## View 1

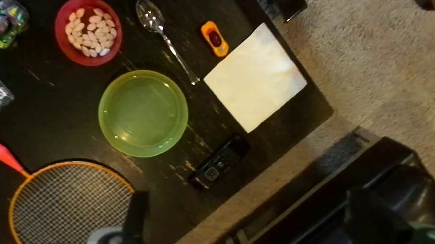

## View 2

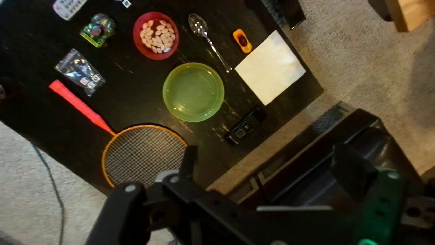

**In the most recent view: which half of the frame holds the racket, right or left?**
left

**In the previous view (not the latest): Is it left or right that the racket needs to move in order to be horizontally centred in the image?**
right

